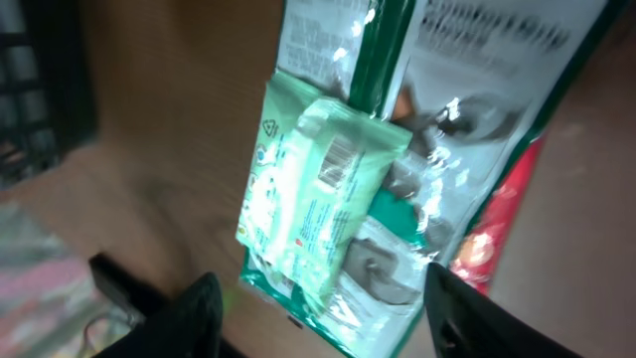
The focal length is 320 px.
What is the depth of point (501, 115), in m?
0.126
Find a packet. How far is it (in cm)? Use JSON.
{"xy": [328, 150], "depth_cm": 16.1}
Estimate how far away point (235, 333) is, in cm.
34.0
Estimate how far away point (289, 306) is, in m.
0.258
